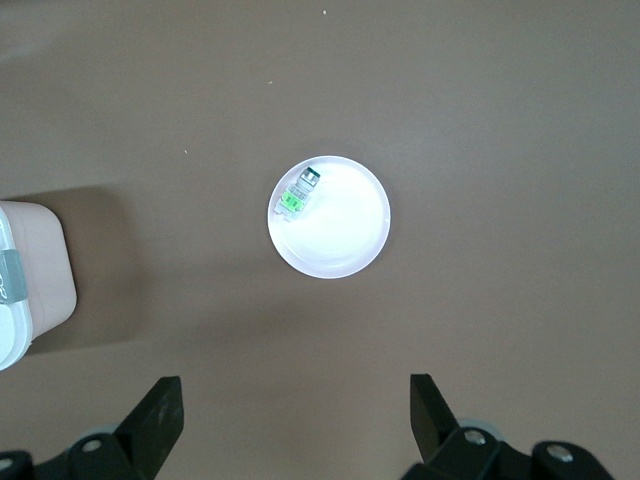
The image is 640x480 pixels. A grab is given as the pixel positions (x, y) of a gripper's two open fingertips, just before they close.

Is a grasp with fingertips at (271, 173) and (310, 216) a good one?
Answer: Yes

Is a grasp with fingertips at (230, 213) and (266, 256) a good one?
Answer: No

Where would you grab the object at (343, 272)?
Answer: [[268, 189], [311, 209]]

